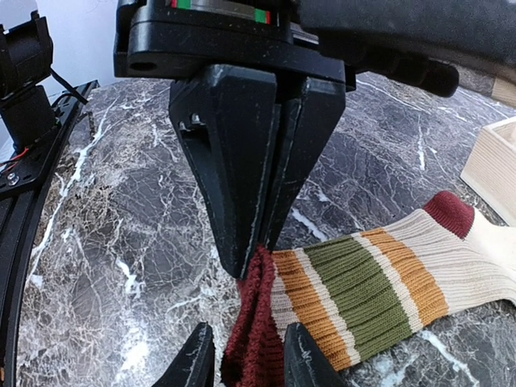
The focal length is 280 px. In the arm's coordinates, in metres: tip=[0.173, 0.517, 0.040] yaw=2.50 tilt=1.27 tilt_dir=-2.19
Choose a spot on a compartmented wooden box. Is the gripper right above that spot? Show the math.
Compartmented wooden box: pixel (489, 169)
Going straight down, the gripper lands at: (251, 334)
Offset right in the picture ≈ 0.191 m
Offset up in the picture ≈ 0.100 m
Picture right, in the arm's axes = (cos(yaw), sin(yaw)) = (cos(2.50), sin(2.50)) = (-0.801, 0.598)
Picture up, in the arm's axes = (-sin(yaw), cos(yaw)) = (-0.598, -0.801)
Move = offset right * picture right + offset up * picture up = 0.191 * (-0.801, 0.598) + 0.100 * (-0.598, -0.801) = (-0.213, 0.034) m
Goal = tip + move = (0.173, 0.517) + (-0.213, 0.034) = (-0.040, 0.551) m
Distance to move = sqrt((-0.213)^2 + 0.034^2) = 0.216 m
Lined up (within 0.02 m)? 0.216 >= 0.02, so no
